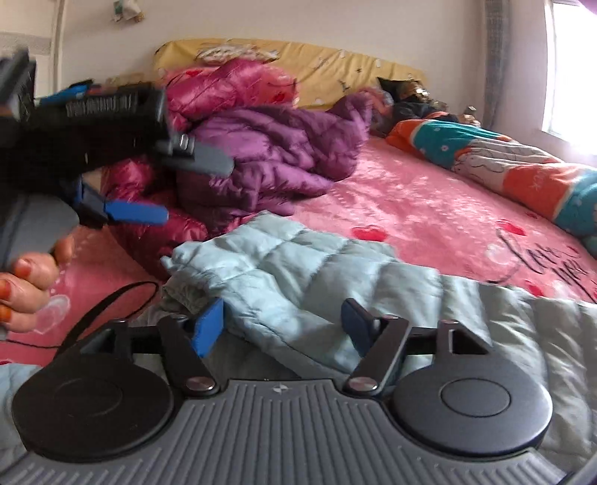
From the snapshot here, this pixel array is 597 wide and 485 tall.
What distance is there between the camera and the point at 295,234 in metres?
0.28

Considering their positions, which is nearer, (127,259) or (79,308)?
(79,308)

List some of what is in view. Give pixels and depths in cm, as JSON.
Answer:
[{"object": "pink bed", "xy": [410, 202], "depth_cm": 48.8}, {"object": "pale blue quilted jacket", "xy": [299, 269], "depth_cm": 21.6}, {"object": "magenta puffer jacket", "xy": [224, 93], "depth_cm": 36.6}]

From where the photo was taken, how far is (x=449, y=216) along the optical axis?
16.98 inches

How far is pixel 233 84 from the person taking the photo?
371 millimetres

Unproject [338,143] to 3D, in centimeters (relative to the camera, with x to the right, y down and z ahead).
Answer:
(8.9, -14.8, 40.7)

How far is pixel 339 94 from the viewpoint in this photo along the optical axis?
157.9 cm

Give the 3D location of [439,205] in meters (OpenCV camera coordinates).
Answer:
(0.313, -0.063, 0.478)

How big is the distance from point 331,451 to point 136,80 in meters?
1.89

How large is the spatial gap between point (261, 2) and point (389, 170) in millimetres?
1494

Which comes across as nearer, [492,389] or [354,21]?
[492,389]

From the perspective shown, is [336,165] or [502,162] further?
[502,162]

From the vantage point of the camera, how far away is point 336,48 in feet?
4.97

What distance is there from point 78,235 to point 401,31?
91.02 inches

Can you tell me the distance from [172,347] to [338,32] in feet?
6.69

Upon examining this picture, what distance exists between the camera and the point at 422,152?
0.93 meters

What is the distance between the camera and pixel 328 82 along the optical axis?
1.54 metres

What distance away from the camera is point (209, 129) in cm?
31.8
